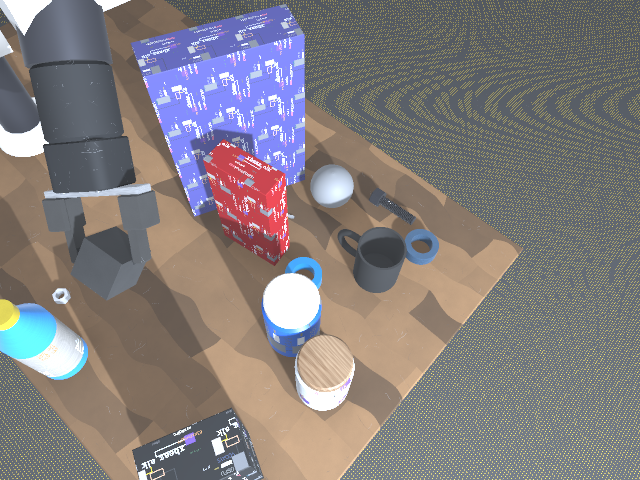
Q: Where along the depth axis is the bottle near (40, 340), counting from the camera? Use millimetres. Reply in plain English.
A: The bottle near (40, 340) sits 559 mm from the camera.
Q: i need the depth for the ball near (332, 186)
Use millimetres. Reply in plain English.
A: From the viewpoint of this photo, the ball near (332, 186) is 737 mm away.
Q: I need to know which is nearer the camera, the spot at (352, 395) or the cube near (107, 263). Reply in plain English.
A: Depth-wise, of the spot at (352, 395) and the cube near (107, 263), the nearer is the cube near (107, 263).
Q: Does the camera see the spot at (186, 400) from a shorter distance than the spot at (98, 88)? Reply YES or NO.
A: NO.
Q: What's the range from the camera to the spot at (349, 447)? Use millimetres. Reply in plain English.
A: Looking through the camera, the spot at (349, 447) is about 620 mm away.
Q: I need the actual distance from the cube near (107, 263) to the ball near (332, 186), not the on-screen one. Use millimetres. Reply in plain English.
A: Taking depth into account, the cube near (107, 263) and the ball near (332, 186) are 397 mm apart.
